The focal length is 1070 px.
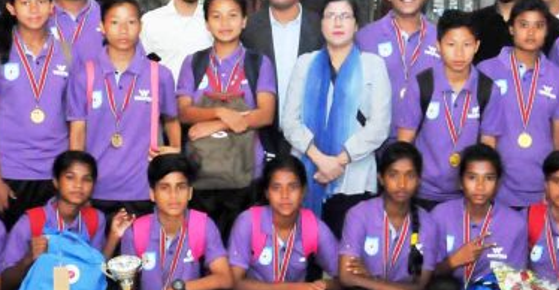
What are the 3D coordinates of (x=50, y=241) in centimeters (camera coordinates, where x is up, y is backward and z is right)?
(-39, -428, -92)

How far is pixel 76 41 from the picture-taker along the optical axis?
4956 mm

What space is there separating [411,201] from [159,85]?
4.00 ft

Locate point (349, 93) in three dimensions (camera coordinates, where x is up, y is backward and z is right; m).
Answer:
(0.23, -4.79, 0.31)

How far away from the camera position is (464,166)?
456 centimetres

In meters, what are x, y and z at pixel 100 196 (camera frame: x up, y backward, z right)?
(-0.23, -4.65, -0.78)

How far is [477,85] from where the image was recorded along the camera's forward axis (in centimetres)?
482

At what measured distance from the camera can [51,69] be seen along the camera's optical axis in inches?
182

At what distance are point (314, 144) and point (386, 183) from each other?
1.70 ft

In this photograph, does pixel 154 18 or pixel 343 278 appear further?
pixel 154 18

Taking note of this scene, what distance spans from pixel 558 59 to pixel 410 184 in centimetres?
106

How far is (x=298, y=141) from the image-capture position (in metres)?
4.82

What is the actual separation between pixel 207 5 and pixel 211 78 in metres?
0.33

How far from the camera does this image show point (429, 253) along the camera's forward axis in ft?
15.0

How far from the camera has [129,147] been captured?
15.3 ft

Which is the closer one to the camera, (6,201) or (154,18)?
(6,201)

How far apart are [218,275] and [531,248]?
1.37 m

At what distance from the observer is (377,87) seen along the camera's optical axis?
4.78m

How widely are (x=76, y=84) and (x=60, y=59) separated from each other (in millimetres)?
144

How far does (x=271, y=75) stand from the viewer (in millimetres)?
4826
